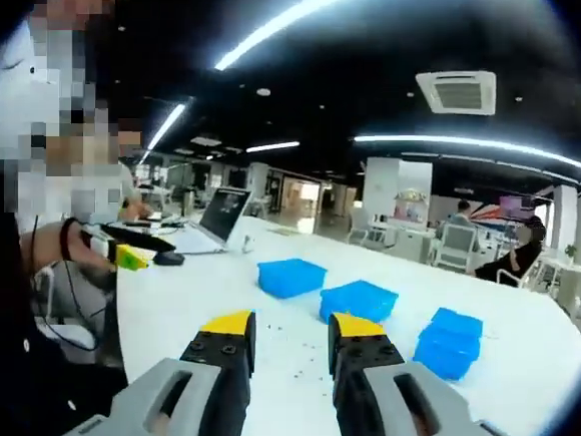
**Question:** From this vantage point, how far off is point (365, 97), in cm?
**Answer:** 258 cm

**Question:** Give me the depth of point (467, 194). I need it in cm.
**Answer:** 366 cm

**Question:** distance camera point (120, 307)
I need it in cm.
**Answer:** 27 cm

